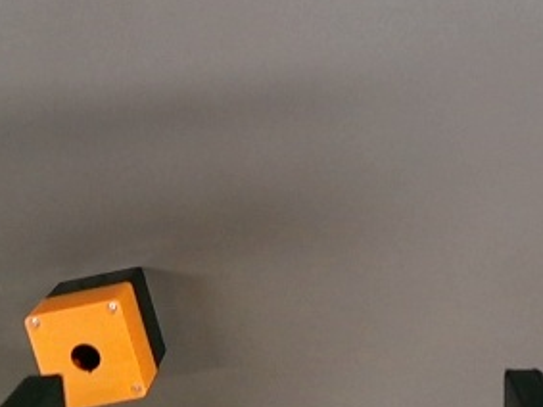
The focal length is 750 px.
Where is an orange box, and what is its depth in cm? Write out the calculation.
Position in the image: (93, 333)
Endpoints: (78, 278), (114, 402)
Apparent span = √((114 - 78)² + (402 - 278)²) = 129 px
Real span ≈ 9.8 cm
Depth = focal length · real span / apparent span = 750 · 9.8 / 129 = 57.0 cm
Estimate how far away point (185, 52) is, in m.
0.56
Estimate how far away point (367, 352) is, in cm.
60.4
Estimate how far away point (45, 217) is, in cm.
58.8
